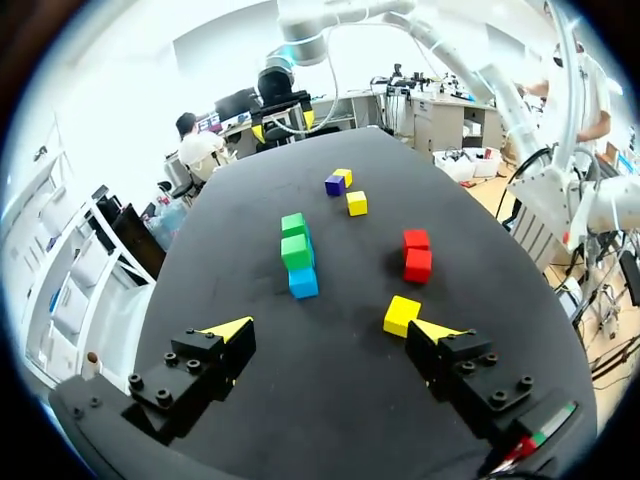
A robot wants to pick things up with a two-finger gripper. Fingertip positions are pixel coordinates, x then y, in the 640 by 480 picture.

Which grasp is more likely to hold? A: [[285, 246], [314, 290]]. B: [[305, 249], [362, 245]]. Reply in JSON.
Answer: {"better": "A", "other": "finger_hits_object"}

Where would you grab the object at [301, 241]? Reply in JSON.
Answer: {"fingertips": [[280, 271], [321, 264]]}

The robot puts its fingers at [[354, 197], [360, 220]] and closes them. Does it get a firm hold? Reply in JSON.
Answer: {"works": true}

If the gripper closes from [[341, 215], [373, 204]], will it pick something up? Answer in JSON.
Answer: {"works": true}

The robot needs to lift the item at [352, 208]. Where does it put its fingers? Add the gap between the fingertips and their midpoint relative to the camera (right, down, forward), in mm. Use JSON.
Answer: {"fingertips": [[342, 210], [371, 205]], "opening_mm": 51, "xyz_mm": [48, -65, 365]}

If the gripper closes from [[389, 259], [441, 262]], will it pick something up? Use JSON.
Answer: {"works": true}

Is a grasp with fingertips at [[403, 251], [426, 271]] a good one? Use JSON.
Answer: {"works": false, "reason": "too_narrow"}

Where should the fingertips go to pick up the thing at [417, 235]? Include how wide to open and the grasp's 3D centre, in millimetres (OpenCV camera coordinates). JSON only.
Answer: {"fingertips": [[396, 259], [435, 260]], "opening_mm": 54, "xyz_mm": [115, 21, 264]}

